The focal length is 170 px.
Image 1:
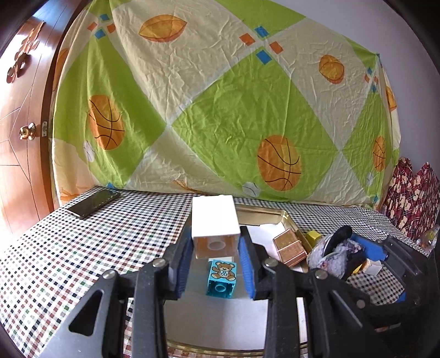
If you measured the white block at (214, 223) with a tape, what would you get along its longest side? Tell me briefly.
4.6 centimetres end to end.
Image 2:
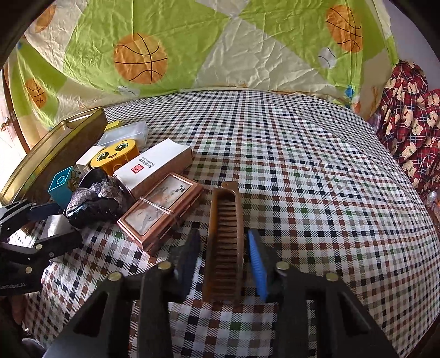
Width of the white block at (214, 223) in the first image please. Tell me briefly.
I'd put it at 3.1 centimetres.
